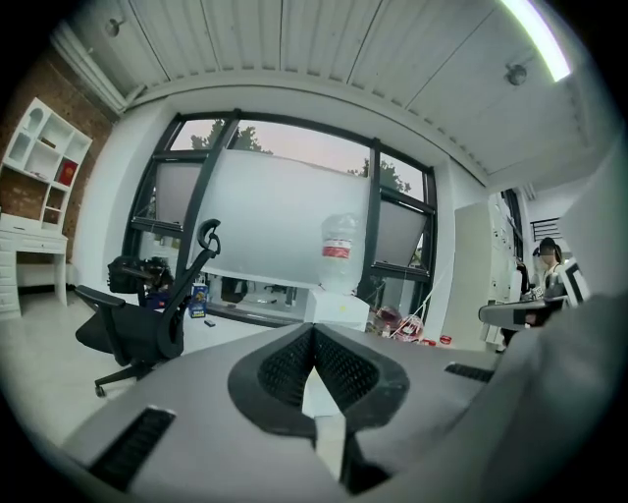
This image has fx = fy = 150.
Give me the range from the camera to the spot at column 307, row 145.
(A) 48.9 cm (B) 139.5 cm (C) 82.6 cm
B
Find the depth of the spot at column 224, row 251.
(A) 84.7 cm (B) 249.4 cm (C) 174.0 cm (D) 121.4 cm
D
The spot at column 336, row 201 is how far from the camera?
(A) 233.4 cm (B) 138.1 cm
B
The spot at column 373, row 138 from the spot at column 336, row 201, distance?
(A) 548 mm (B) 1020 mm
B
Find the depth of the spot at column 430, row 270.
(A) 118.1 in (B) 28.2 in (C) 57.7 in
C
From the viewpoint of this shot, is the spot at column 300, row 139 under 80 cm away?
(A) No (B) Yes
A
